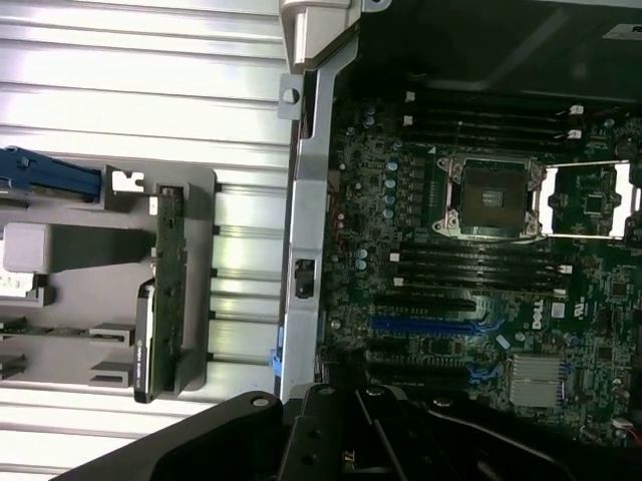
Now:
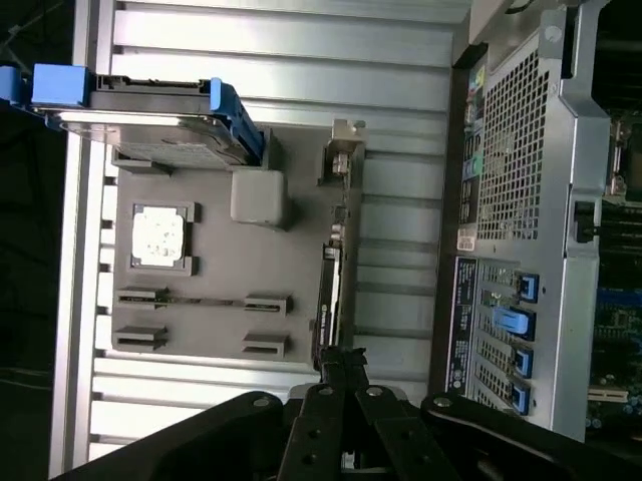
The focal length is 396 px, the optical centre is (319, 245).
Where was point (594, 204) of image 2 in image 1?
[314, 261]
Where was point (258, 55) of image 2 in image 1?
[114, 91]
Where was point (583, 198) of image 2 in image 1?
[304, 256]
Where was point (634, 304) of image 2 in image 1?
[469, 333]
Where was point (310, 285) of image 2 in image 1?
hidden
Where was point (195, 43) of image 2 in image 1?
[53, 79]
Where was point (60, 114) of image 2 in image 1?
out of view
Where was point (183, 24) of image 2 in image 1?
[41, 60]
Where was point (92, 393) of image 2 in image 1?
out of view
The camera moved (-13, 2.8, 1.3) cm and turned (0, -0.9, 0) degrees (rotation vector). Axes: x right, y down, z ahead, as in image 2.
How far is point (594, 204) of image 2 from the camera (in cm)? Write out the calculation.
Same point in image 1: (314, 261)
Lens distortion: small
Without the rotation = (314, 261) rotated by (0, 0.9, 0) degrees = (320, 261)
Shift in x = 320 - 594 = -274 px
Pixels from centre = 320 - 319 = 1 px
Depth = (focal length * move right - pixels from centre * move ahead) / shift = (396 * (-13) - 1 * 1.3) / (-274) = (-5148 - 1.3) / (-274) = -5149.3 / (-274) = 18.8 cm
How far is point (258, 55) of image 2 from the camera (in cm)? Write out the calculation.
Same point in image 1: (114, 91)
Lens distortion: small
Without the rotation = (114, 91) rotated by (0, 0.9, 0) degrees = (122, 92)
Shift in x = 122 - 258 = -136 px
Pixels from centre = 122 - 319 = -197 px
Depth = (focal length * move right - pixels from centre * move ahead) / shift = (396 * (-13) - (-197) * 1.3) / (-136) = (-5148 - (-256.1)) / (-136) = -4891.9 / (-136) = 36.0 cm
